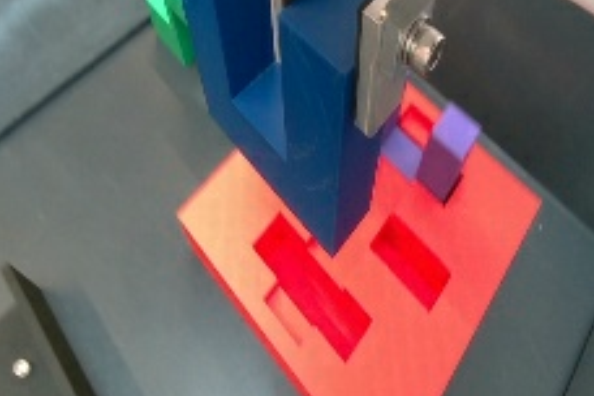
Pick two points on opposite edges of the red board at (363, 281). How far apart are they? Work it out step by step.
Real size ≈ 24.3 cm
Endpoints: (270, 351), (508, 173)
Apparent size = √((508 − 270)² + (351 − 173)²) = 297 px
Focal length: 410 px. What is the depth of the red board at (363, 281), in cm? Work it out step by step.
Distance from the camera = focal length × real size / apparent size = 410 × 24.3 / 297 = 33.5 cm
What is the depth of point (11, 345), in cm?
34.9
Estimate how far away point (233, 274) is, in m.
0.331
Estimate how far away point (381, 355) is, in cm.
30.8
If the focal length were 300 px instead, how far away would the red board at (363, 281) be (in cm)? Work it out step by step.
Distance from the camera = focal length × real size / apparent size = 300 × 24.3 / 297 = 24.5 cm
